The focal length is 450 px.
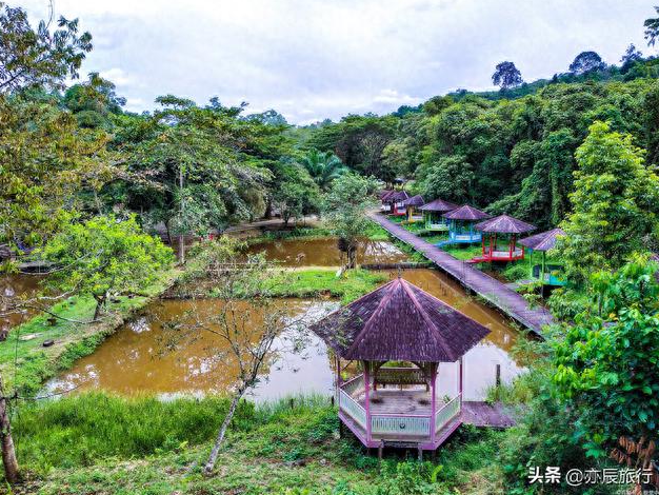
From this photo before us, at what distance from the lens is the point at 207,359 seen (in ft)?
43.2

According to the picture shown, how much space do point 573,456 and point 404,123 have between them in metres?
44.8

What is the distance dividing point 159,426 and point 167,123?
58.0 feet

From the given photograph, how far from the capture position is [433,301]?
28.9 feet

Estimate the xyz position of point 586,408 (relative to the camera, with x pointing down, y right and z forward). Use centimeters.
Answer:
(175, 281, 491)

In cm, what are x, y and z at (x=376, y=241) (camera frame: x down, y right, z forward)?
(-40, 323, 3091)

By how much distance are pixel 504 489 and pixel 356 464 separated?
8.68 feet

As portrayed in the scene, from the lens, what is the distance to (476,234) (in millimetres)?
25432

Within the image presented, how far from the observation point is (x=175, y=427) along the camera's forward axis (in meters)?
8.94

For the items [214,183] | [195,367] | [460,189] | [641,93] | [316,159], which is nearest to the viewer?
[195,367]

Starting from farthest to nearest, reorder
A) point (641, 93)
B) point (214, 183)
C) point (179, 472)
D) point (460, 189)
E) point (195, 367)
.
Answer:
point (460, 189), point (214, 183), point (641, 93), point (195, 367), point (179, 472)

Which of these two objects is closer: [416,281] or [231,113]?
[416,281]

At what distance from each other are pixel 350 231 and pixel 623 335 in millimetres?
17435

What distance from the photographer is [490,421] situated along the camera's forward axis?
8.92 m

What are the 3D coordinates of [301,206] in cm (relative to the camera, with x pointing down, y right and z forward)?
(-278, -191, 3076)

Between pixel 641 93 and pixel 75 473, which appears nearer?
pixel 75 473

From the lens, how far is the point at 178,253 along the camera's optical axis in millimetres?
25709

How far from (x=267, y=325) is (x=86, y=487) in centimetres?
354

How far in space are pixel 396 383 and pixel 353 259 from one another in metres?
13.7

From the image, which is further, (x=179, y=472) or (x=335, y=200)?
(x=335, y=200)

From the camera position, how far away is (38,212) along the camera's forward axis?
537 cm

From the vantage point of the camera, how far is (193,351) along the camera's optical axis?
13.7m

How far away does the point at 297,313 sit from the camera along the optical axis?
16478mm
